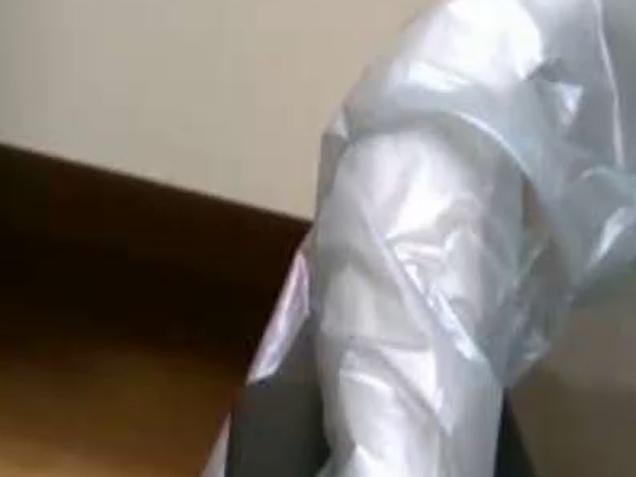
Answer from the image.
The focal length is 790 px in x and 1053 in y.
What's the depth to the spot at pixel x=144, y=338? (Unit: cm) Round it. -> Close to 60 cm.
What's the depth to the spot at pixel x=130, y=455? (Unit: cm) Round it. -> Close to 51 cm.
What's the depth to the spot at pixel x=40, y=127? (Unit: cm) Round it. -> Close to 33 cm.
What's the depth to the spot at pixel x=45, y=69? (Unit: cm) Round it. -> Close to 32 cm.
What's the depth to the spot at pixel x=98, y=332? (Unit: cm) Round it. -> Close to 59 cm.
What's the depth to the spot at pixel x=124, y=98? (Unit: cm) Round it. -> Close to 32 cm.
